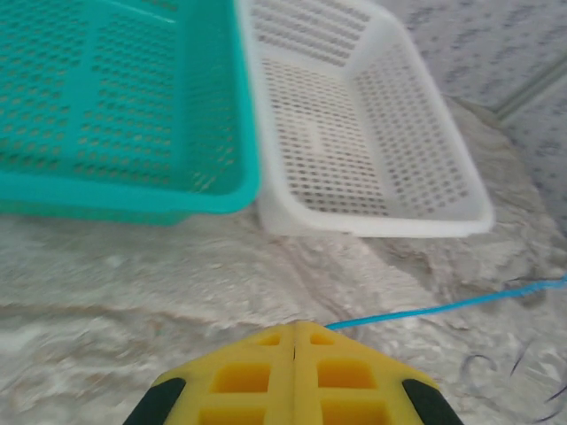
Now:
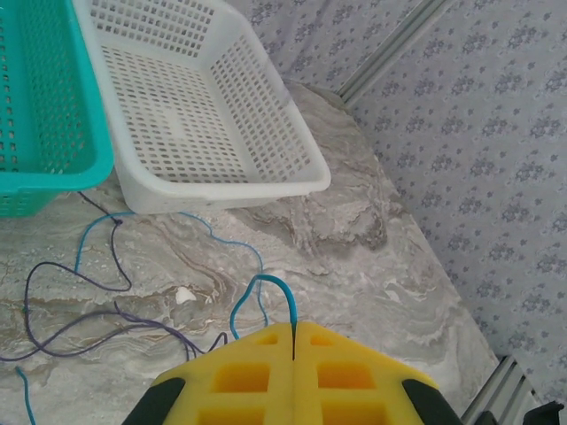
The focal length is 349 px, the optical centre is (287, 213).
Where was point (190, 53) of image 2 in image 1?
[337, 62]
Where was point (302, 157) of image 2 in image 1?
[458, 187]
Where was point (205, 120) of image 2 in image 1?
[346, 135]
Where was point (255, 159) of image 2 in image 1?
[397, 183]
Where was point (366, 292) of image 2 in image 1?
[515, 360]
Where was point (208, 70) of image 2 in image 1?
[353, 80]
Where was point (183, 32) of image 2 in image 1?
[334, 40]
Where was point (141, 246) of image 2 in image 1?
[269, 269]
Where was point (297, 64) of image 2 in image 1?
[448, 75]
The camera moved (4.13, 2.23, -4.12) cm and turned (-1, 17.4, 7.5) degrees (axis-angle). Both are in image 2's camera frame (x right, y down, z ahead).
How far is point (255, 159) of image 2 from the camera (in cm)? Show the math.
Same point in image 1: (397, 183)
Lens distortion: small
Corrected for the turn = (397, 183) rotated by (1, -17.4, -7.5) degrees = (283, 172)
Shift in x = 283 - 255 = 28 px
Pixels from centre = 283 - 287 = -4 px
Depth = (focal length × move right - pixels from centre × move ahead) / shift = (349 × 4.13 - (-4) × (-4.12)) / 28 = (1441.37 - 16.48) / 28 = 1424.89 / 28 = 50.9 cm
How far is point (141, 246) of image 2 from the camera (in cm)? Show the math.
Same point in image 1: (269, 269)
Lens distortion: small
Corrected for the turn = (269, 269) rotated by (1, -17.4, -7.5) degrees = (166, 275)
Shift in y = 275 - 246 = 29 px
Pixels from centre = 275 - 213 = 62 px
Depth = (focal length × move down - pixels from centre × move ahead) / shift = (349 × 2.23 - 62 × (-4.12)) / 29 = (778.27 - (-255.44)) / 29 = 1033.71 / 29 = 35.6 cm
